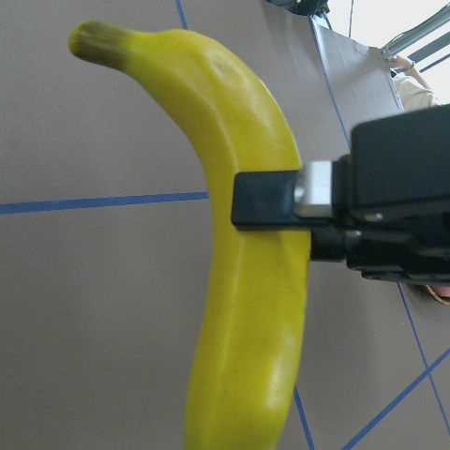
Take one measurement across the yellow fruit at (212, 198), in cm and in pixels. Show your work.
Actual span ≈ 16.3 cm
Opposite edges: (164, 31), (280, 433)
Span in pixels = √((280 − 164)² + (433 − 31)²) = 418 px
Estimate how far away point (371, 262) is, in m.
0.183
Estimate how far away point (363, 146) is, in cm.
12.1
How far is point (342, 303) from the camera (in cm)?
73.5
